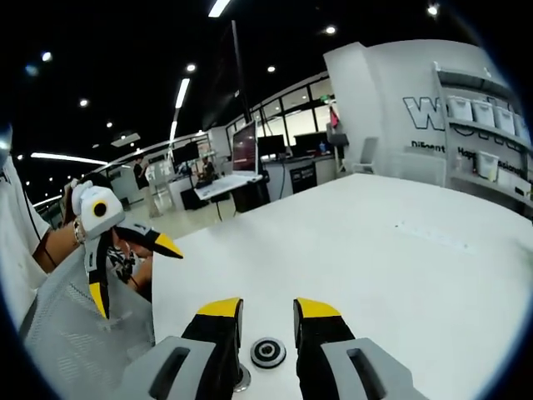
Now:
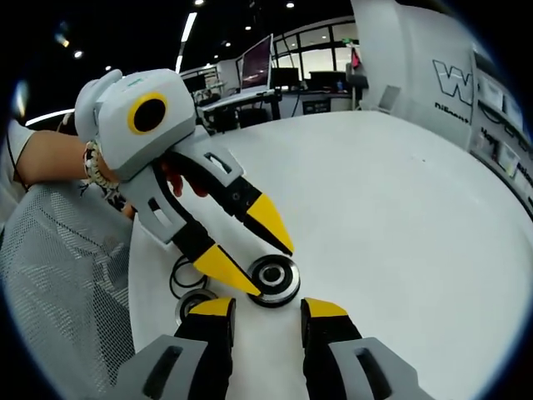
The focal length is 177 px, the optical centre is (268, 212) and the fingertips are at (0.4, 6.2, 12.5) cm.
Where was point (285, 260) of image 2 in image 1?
[275, 340]
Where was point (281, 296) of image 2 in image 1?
[273, 361]
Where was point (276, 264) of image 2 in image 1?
[269, 344]
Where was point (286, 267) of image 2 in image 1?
[276, 345]
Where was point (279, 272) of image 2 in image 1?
[271, 348]
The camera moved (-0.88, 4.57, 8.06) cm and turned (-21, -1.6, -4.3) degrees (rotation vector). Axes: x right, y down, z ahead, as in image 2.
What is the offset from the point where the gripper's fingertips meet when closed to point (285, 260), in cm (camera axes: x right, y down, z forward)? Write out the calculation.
Same point in image 1: (275, 340)
Lens distortion: too large to triangulate
Estimated depth: about 13.9 cm
Right of the camera = (x - centre x) * depth / focal length = (285 - 268) * 13.9 / 177 = 1.3 cm
Down from the camera = (y - centre y) * depth / focal length = (260 - 212) * 13.9 / 177 = 3.8 cm
Offset = (right, down, depth) - fingertips = (1.3, 3.8, 13.9) - (0.4, 6.2, 12.5) = (0.9, -2.4, 1.4) cm
Between the fingers? no
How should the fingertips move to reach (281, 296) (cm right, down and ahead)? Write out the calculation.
Same point in image 1: (273, 361)
Lens distortion: too large to triangulate
Estimated depth: about 11.8 cm
Right of the camera: about 0.9 cm
Down from the camera: about 6.1 cm
Offset = (right, down, depth) - fingertips = (0.9, 6.1, 11.8) - (0.4, 6.2, 12.5) = (0.5, -0.1, -0.7) cm
Between the fingers? yes
